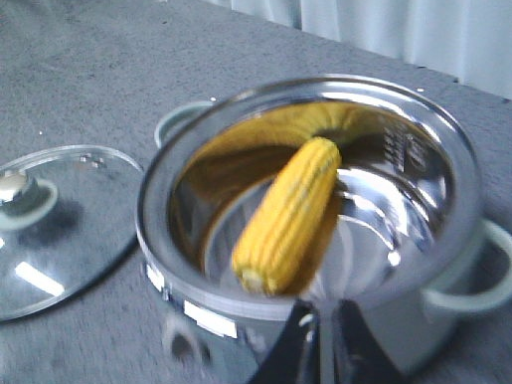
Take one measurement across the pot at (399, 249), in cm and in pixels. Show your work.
Physical size ~ 21.6 cm
Edges: (154, 284), (480, 181)
Size in pixels = sqrt((480 - 154)**2 + (284 - 181)**2) = 342 px
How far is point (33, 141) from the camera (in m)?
0.62
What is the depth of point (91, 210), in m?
0.52
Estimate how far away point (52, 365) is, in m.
0.40
